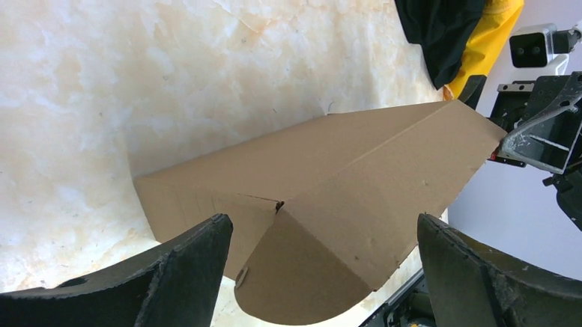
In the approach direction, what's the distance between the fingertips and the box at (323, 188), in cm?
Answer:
2.1 cm
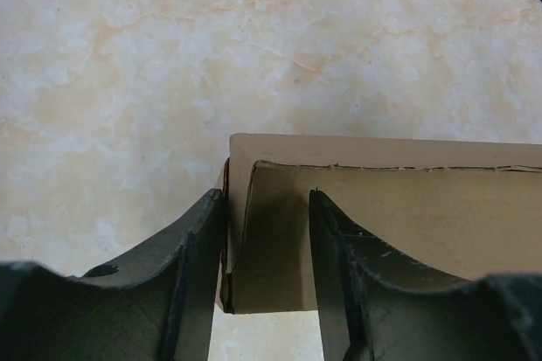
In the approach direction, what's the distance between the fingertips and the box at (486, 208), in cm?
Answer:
1.0 cm
